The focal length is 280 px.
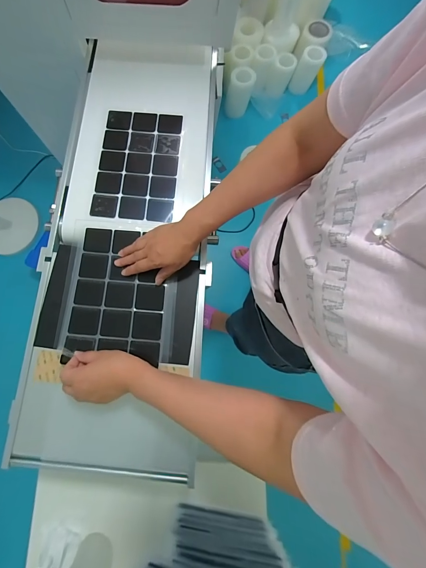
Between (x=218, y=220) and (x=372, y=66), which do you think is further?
(x=218, y=220)

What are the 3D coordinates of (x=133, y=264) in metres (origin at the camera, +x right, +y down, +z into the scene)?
(-0.155, -0.044, 0.515)

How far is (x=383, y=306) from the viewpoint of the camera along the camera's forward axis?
0.672ft

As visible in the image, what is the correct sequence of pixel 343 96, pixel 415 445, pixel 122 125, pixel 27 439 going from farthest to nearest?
pixel 122 125 → pixel 27 439 → pixel 343 96 → pixel 415 445

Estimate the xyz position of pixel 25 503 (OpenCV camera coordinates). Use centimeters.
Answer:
(-93.9, 103.3, 147.5)

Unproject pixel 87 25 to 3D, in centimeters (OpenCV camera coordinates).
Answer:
(-27.4, -56.4, 48.2)

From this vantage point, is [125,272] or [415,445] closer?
[415,445]

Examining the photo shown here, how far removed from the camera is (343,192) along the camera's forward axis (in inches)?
9.26

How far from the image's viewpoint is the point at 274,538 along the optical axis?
2.075ft

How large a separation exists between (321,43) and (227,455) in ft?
5.413

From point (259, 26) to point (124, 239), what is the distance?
1.372m

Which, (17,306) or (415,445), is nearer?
(415,445)

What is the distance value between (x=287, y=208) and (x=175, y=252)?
188mm

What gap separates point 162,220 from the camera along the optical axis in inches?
22.10

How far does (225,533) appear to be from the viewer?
2.006 feet

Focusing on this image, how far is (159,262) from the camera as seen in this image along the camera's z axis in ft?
1.587

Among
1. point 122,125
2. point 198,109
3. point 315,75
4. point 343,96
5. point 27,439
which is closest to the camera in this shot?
point 343,96

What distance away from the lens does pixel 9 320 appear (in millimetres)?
1684

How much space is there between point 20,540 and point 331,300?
6.153 ft

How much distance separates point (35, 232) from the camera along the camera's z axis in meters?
1.286

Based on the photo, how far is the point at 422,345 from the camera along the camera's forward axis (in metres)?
0.183

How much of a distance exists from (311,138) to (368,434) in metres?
0.298

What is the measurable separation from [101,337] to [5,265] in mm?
1574
